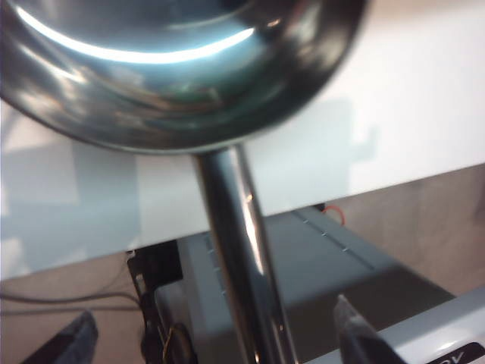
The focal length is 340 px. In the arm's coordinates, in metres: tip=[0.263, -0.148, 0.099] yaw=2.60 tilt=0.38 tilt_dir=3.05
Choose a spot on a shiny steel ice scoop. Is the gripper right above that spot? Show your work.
Shiny steel ice scoop: pixel (182, 67)
Where the gripper would land: (175, 207)
Gap right in the picture ≈ 0.005 m
Gap up in the picture ≈ 0.064 m
Picture right, in the arm's axes = (cos(yaw), sin(yaw)) = (cos(2.60), sin(2.60)) = (-0.857, 0.516)
Picture up, in the arm's axes = (-sin(yaw), cos(yaw)) = (-0.516, -0.857)
Move = gap right * picture right + gap up * picture up = 0.005 * (-0.857, 0.516) + 0.064 * (-0.516, -0.857) = (-0.037, -0.052) m
Target = tip + move = (0.263, -0.148) + (-0.037, -0.052) = (0.226, -0.200) m
Length of the move = sqrt((-0.037)^2 + (-0.052)^2) = 0.064 m
Lined up (within 0.02 m)? 0.064 >= 0.02, so no
